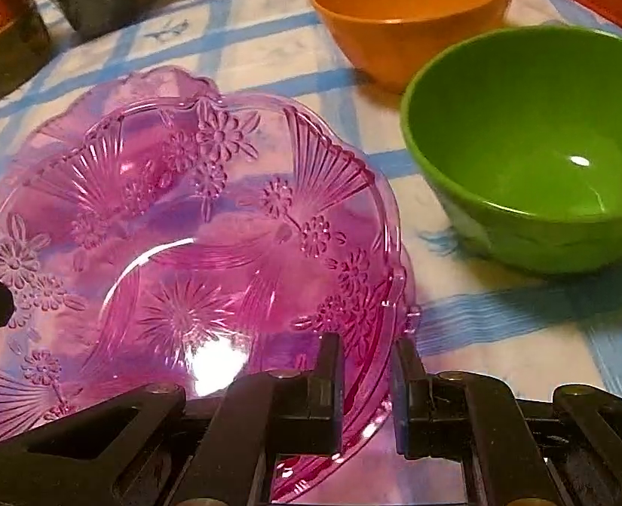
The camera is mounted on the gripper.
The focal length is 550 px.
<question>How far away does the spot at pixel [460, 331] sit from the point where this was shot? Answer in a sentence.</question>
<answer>The spot at pixel [460, 331] appears at a camera distance of 25.7 centimetres.</answer>
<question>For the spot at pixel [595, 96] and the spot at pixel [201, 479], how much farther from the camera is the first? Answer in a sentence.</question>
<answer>The front-to-back separation from the spot at pixel [201, 479] back to the spot at pixel [595, 96] is 20.8 centimetres.</answer>
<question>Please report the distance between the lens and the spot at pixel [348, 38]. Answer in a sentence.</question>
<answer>The range from the camera to the spot at pixel [348, 38] is 35.0 centimetres.</answer>
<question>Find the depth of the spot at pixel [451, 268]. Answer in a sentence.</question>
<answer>Relative to the camera, the spot at pixel [451, 268] sits at a depth of 28.1 centimetres.</answer>
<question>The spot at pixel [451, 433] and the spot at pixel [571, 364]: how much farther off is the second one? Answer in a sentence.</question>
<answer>Relative to the spot at pixel [451, 433], the spot at pixel [571, 364] is further back by 14.1 centimetres.</answer>
